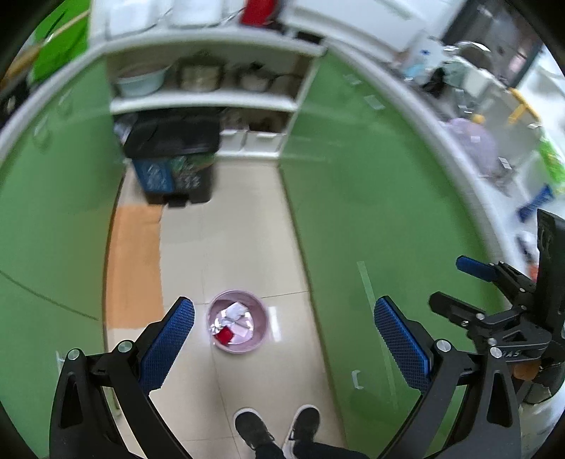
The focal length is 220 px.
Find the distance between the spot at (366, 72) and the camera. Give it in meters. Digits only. 0.45
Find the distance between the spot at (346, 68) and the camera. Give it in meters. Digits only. 0.53
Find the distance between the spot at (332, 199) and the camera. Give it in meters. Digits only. 0.74
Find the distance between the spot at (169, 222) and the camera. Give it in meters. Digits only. 0.93
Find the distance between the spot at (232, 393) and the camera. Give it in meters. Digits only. 0.68
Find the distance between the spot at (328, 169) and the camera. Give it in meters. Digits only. 0.74
